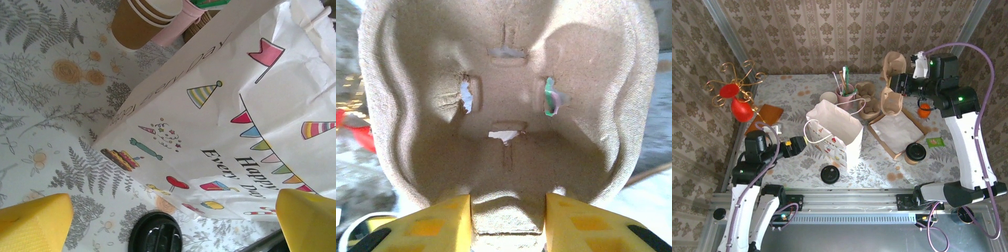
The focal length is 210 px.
### The paper bag near x=294, y=63 — how much sideways and how much up or down to line up?
You'd go 6.5 centimetres to the right and 5.5 centimetres up.

